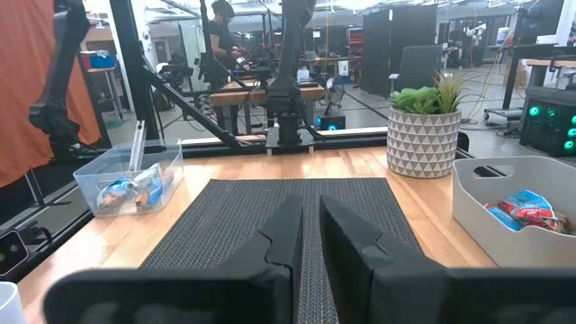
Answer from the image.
TCP to the pale grey opaque bin near column 533, row 247 along tool axis = 5 inches.
alignment offset from the gripper axis to the pale grey opaque bin near column 533, row 247 = Right: 9 inches; down: 5 inches.
